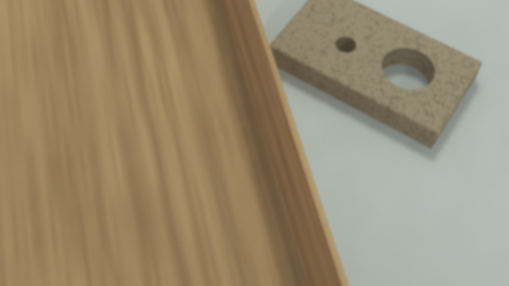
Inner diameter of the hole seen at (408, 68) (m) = 0.019 m
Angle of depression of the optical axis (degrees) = 56°
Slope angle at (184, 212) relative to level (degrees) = 0°
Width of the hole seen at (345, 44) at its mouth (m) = 0.008 m
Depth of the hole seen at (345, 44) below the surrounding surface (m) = 0.008 m
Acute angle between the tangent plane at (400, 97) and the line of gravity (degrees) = 90°
